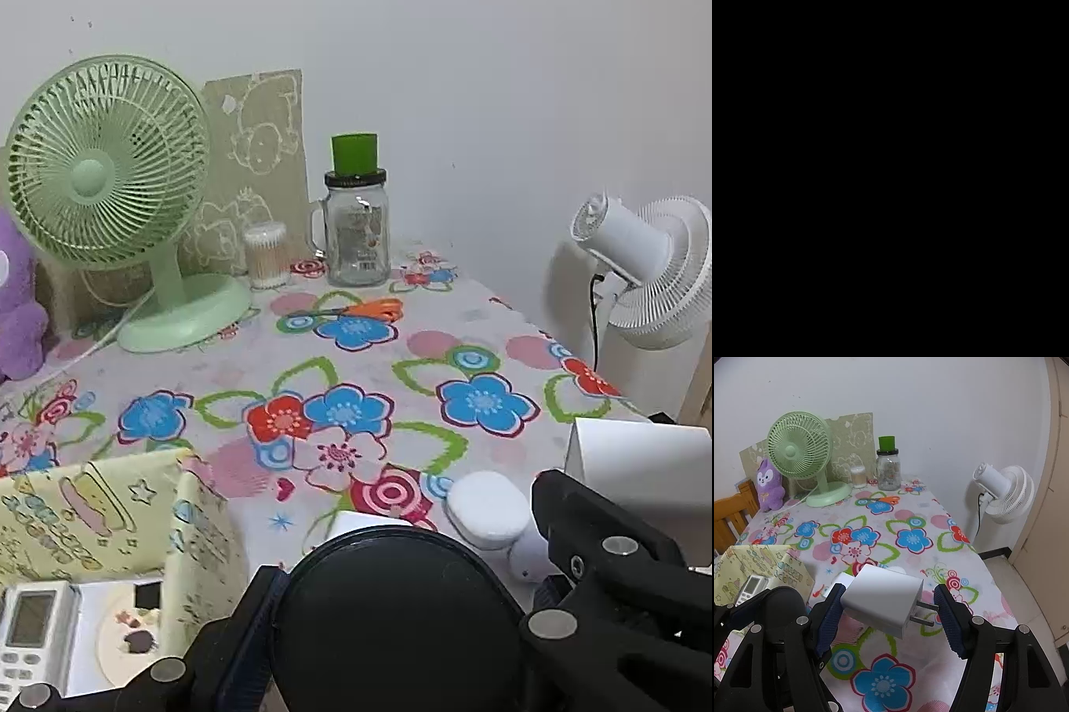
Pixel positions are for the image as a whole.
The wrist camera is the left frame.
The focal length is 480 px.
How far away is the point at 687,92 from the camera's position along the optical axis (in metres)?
0.72

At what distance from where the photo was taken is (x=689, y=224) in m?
0.63

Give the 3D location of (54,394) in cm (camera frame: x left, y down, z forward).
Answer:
(33.7, 2.5, 46.1)

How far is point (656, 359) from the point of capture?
44.22 inches

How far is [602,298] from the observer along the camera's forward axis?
2.369 feet

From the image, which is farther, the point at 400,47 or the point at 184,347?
the point at 400,47

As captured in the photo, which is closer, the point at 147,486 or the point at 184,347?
the point at 147,486

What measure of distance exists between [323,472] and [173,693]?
26.9cm

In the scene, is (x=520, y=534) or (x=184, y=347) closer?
(x=520, y=534)

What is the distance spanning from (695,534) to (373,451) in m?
0.26

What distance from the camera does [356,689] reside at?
0.08 m

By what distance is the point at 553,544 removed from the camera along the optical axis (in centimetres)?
9.2

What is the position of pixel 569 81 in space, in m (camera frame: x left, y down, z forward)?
(-0.337, -0.491, 0.671)

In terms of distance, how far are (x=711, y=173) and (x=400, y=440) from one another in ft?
3.46

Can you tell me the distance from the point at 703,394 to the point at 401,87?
3.800 ft

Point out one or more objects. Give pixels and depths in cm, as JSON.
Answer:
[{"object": "cotton swab tub", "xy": [265, 255], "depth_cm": 60.0}, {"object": "white remote control", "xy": [24, 643], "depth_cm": 19.0}, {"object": "white round lid", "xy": [487, 506], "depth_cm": 27.0}, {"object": "green cap", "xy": [354, 155], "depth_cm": 51.9}, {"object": "yellow patterned box", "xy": [91, 510], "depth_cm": 21.6}, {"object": "green desk fan", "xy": [114, 173], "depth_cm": 36.5}]

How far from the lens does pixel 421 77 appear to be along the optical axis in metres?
0.61

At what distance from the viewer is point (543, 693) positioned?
5.1cm
